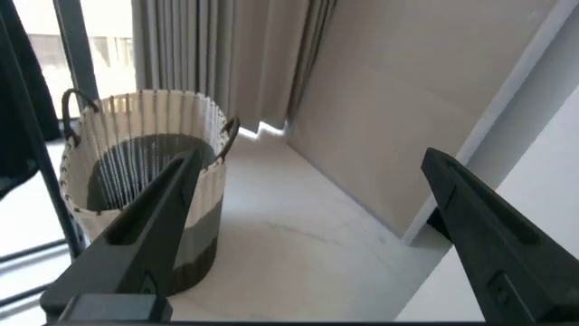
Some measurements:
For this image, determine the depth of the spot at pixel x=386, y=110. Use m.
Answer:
1.40m
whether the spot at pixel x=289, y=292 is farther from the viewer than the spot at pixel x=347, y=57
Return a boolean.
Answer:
false
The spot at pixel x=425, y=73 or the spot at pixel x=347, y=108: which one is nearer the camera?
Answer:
the spot at pixel x=425, y=73
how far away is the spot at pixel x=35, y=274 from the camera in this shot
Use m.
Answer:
0.95m
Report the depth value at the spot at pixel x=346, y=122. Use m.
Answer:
1.61m
